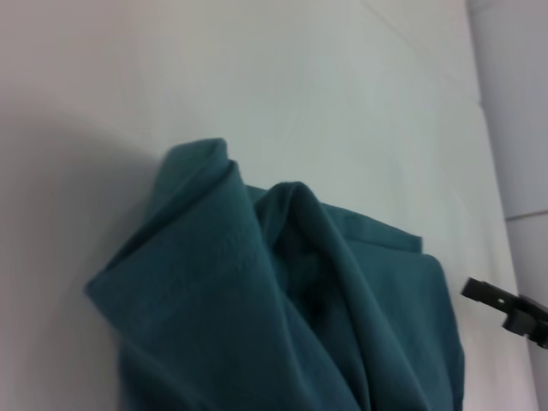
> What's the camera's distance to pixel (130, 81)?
28.4 centimeters
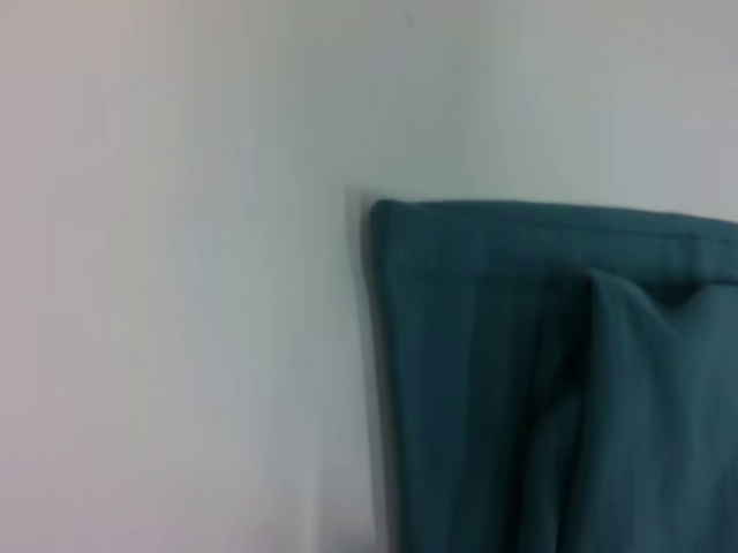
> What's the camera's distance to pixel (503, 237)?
24.2 centimeters
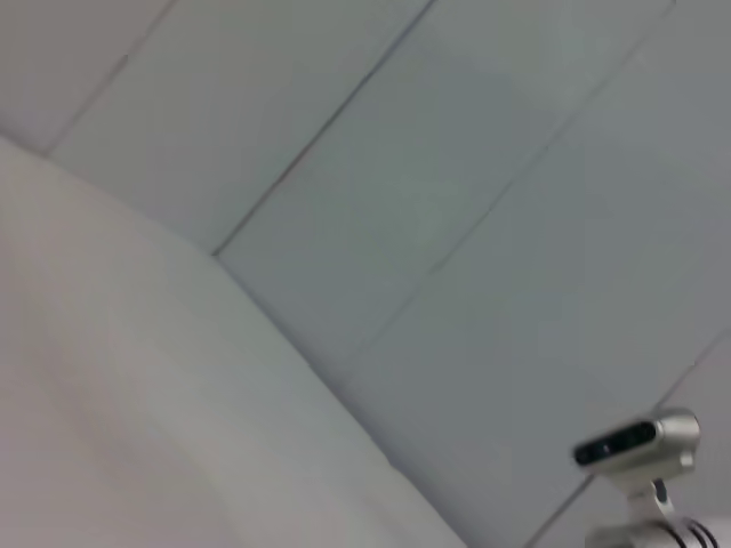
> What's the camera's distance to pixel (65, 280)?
69.3 centimeters
